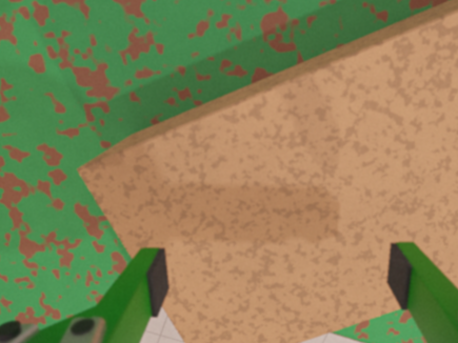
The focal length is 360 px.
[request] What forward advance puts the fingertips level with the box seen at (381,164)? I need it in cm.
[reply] about 2.9cm
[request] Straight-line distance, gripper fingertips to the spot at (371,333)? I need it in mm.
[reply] about 154mm
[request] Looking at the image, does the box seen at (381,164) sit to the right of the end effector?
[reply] yes
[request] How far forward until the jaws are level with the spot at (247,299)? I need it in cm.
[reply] about 3.1cm
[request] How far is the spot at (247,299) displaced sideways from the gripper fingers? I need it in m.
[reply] left: 0.012m
